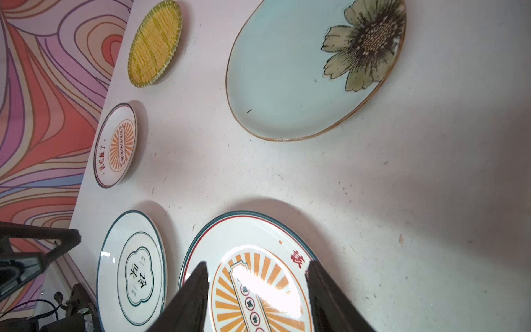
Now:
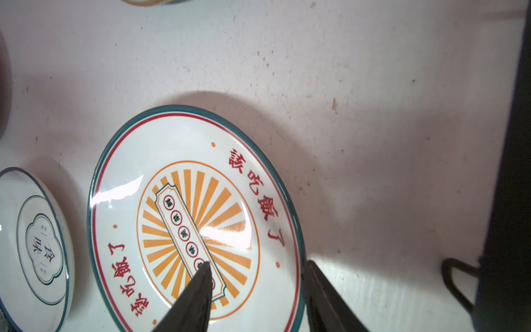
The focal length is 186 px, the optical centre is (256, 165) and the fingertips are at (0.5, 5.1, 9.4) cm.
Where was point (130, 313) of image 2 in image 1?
out of view
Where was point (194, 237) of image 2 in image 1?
[257, 308]
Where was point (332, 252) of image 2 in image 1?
out of view
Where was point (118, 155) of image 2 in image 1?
[211, 233]
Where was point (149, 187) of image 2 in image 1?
[226, 260]
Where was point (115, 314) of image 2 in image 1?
out of view
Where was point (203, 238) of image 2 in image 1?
[265, 310]
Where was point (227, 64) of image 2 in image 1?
[313, 183]
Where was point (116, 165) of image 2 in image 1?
[207, 240]
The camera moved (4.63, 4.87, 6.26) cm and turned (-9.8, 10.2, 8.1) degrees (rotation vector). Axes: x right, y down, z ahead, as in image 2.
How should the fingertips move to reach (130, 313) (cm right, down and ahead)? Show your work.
Match in image 1: out of view, so can't triangulate
Depth by eye ≈ 17.4 cm
Right of the camera ≈ -11.8 cm
Down from the camera ≈ 12.9 cm
From the fingertips = (right, down, depth) − fingertips = (-11.8, 12.9, 17.4) − (0.5, 5.1, 9.4) = (-12.3, 7.8, 8.0) cm
Between the fingers? no
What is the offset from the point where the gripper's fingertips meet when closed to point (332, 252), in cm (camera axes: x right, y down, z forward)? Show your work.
Match in image 1: out of view, so can't triangulate
Depth by eye ≈ 12.5 cm
Right of the camera ≈ 5.2 cm
Down from the camera ≈ 5.5 cm
From the fingertips = (right, down, depth) − fingertips = (5.2, 5.5, 12.5) − (0.5, 5.1, 9.4) = (4.7, 0.4, 3.1) cm
Between the fingers? no
